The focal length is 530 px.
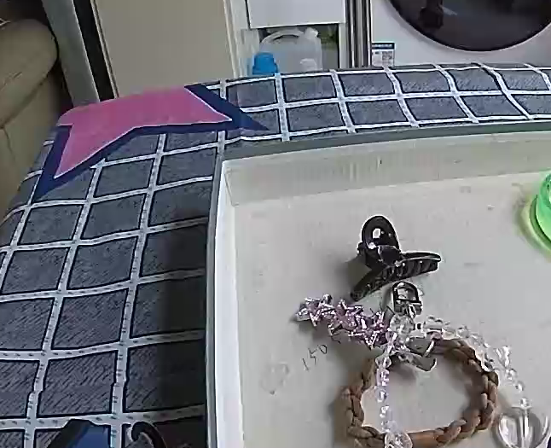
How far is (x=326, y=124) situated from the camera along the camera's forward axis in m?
0.357

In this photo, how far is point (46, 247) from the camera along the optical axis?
294 millimetres

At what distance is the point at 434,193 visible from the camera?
0.921 feet

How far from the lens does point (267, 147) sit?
11.01 inches

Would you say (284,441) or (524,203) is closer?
(284,441)

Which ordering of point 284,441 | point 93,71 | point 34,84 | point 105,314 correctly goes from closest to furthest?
point 284,441 < point 105,314 < point 34,84 < point 93,71

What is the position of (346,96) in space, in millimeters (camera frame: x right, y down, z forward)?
(51, -94, 380)

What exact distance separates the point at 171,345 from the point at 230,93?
23.3 centimetres

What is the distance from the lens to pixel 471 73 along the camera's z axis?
39.1 cm

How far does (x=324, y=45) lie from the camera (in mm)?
1299

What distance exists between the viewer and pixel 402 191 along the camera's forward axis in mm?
284

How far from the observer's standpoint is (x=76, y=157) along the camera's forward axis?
0.367 metres

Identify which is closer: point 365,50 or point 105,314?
point 105,314

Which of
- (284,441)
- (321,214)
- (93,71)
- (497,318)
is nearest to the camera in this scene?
(284,441)

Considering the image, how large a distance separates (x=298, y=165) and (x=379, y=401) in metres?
0.138

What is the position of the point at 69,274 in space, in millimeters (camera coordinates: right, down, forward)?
(-114, 26, 275)

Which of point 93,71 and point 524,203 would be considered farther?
point 93,71

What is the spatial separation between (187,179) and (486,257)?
7.20 inches

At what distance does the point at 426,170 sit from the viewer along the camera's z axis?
0.285 meters

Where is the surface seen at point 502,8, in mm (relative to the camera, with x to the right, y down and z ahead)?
(544, -547, 1139)

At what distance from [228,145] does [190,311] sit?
0.465 feet

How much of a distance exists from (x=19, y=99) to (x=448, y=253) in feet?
2.632

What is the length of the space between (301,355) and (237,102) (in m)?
0.232
